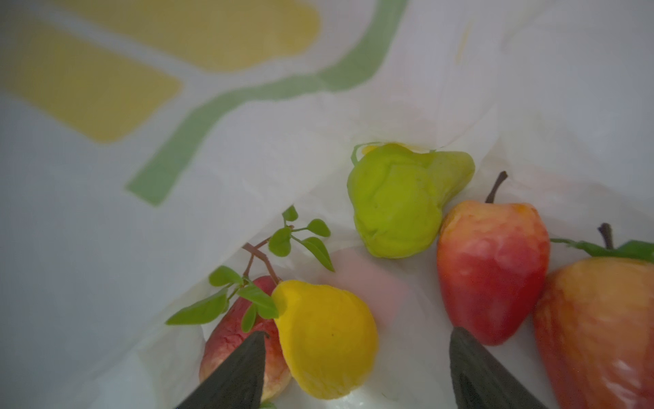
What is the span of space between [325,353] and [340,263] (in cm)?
6.3

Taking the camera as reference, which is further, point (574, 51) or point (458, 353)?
point (574, 51)

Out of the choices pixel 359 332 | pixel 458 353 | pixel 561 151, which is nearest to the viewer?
pixel 458 353

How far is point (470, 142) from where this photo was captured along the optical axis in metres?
0.18

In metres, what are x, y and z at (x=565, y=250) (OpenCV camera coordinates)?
(0.137, 0.025, 0.137)

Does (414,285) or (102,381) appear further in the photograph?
(102,381)

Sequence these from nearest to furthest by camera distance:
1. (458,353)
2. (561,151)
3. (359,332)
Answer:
(458,353)
(359,332)
(561,151)

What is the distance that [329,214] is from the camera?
196 mm

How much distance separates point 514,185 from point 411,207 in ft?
0.27

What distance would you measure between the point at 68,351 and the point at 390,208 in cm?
32.9

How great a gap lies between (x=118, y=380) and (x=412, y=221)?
0.27m

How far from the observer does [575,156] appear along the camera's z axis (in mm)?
158

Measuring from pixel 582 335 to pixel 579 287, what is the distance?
19mm

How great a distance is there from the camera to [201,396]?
6.0cm

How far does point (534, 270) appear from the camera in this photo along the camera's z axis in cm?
11.4

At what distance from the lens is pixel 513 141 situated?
17.5cm

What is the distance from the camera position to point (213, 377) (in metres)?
0.07

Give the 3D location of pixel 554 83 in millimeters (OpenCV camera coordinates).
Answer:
(178, -93, 187)

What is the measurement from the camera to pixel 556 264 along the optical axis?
5.31 inches

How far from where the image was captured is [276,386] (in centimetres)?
13.7

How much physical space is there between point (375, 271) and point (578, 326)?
101 mm

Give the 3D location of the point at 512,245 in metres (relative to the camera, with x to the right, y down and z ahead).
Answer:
(0.089, 0.019, 0.117)

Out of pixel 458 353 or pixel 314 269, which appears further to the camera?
pixel 314 269
